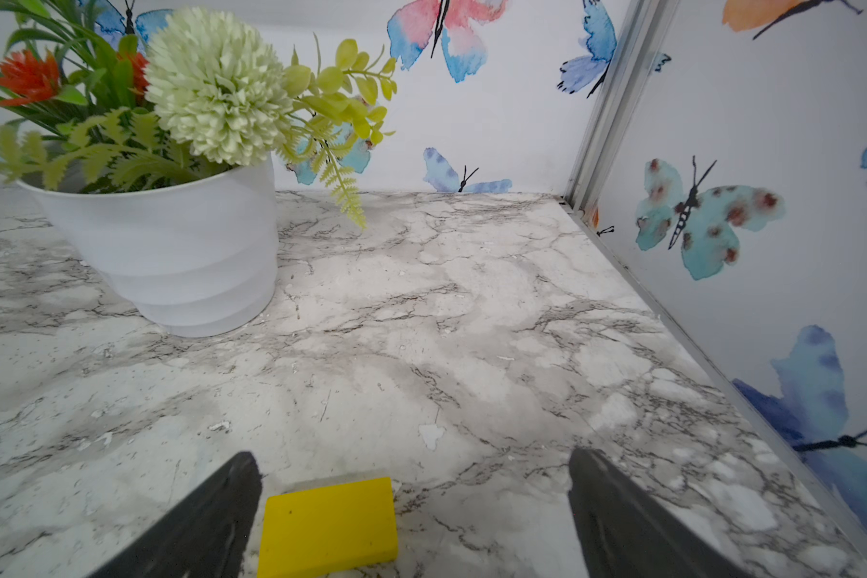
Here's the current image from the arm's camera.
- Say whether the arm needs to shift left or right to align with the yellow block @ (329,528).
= left
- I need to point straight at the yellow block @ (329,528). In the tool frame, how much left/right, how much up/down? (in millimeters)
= left 37 / down 74
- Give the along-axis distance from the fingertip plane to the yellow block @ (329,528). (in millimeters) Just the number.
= 26
